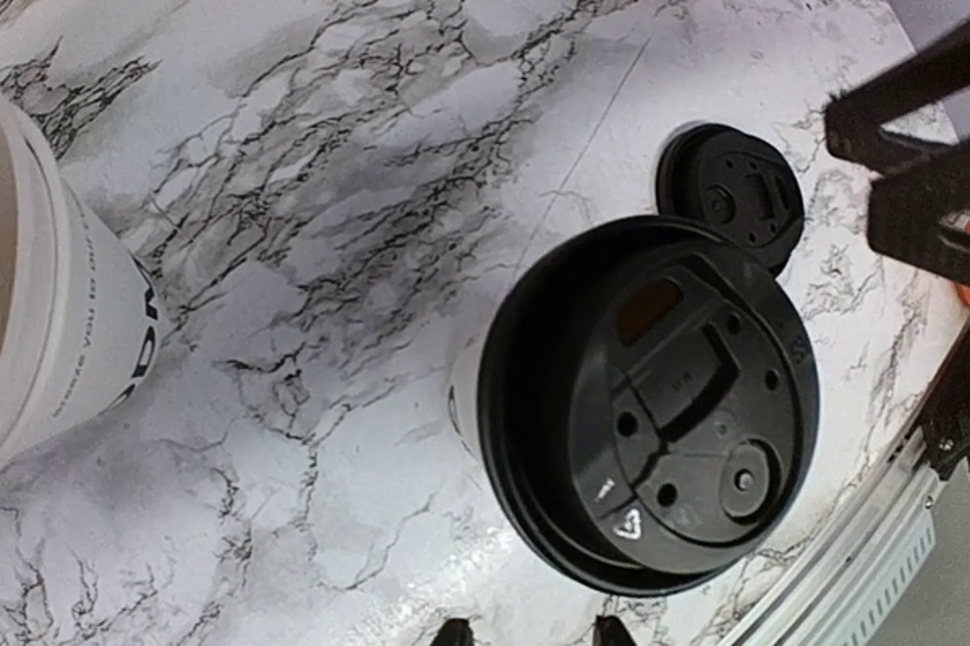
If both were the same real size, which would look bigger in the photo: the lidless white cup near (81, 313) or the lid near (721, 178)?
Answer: The lidless white cup
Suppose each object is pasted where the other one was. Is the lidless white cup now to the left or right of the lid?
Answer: Right
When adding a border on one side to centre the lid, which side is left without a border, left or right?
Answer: Left
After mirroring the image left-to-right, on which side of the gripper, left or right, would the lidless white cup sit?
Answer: Right
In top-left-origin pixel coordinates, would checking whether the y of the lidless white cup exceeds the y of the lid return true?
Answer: Yes
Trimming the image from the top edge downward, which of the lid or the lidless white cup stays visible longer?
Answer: The lidless white cup
